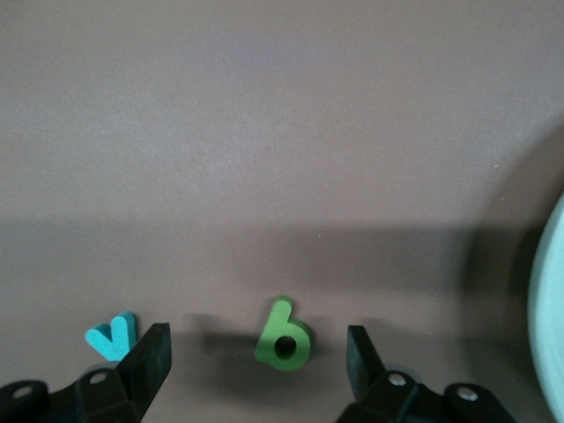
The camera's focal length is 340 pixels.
To aim at the dark green letter at column 285, row 334, where should the TCP go, across and up or down? (in centimetres) Don't use digits. -> One centimetre right, then zero centimetres up
